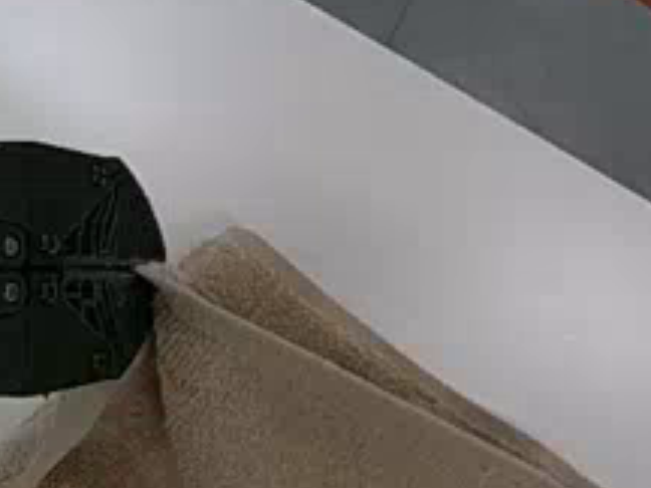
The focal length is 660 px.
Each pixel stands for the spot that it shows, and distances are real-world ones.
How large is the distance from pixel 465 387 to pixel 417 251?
0.072 m

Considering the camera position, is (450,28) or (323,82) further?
(450,28)

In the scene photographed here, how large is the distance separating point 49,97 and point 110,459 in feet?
0.523

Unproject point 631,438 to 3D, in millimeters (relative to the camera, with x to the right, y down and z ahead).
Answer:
(161, 102, 326)

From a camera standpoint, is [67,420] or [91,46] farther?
[91,46]

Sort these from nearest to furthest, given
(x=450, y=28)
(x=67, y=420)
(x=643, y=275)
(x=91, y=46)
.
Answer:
1. (x=67, y=420)
2. (x=91, y=46)
3. (x=643, y=275)
4. (x=450, y=28)

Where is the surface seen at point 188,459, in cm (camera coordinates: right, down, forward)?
(-5.2, 8.3, 25.2)

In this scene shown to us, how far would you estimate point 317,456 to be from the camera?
0.874 feet

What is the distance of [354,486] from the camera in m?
0.268

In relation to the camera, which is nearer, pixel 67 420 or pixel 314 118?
pixel 67 420

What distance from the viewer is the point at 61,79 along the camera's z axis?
1.004 feet

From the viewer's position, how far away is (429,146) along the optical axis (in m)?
0.359

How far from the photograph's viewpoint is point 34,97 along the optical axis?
29.9 cm

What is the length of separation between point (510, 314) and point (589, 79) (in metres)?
1.532

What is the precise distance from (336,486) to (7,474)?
12.1 cm

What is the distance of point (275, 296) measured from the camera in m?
0.291

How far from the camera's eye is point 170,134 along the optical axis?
12.30 inches

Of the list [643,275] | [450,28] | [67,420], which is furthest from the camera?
[450,28]

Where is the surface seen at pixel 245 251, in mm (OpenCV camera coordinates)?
(-35, 4, 295)

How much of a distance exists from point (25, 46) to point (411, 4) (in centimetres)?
138.0

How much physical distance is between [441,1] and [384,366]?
1475mm

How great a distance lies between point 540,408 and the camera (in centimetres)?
31.7

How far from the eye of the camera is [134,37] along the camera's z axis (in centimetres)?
32.7
